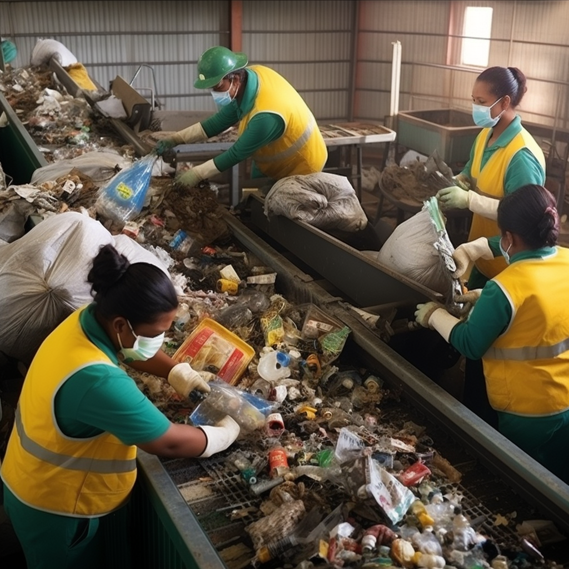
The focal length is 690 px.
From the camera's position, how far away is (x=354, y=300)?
336 centimetres

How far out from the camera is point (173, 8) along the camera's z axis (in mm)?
10883

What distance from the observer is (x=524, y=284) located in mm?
2227

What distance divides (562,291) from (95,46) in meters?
9.83

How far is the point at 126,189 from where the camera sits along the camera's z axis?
3.74 meters

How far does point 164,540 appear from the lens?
205 centimetres

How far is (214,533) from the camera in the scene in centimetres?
193

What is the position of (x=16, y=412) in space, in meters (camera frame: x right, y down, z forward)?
(-0.77, 0.37, 2.00)

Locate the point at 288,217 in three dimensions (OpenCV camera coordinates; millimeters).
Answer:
(23, -368, 3818)

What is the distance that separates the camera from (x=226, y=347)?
8.75 feet

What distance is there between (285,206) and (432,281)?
1.15 meters

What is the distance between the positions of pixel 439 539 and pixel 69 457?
1.01 metres

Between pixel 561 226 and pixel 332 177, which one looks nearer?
pixel 332 177

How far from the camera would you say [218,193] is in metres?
4.92

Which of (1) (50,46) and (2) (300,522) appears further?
(1) (50,46)

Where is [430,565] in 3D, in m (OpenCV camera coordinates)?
(0.36, 0.70, 1.73)

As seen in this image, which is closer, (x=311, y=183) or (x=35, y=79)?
(x=311, y=183)

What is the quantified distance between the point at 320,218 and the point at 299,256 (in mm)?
243

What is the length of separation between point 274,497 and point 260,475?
0.12m

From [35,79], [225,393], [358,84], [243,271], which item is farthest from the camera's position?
[358,84]

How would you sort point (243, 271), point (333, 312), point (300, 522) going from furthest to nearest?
point (243, 271), point (333, 312), point (300, 522)

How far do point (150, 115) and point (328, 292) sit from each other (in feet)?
9.12

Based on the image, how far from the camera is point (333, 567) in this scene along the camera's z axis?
1.73m
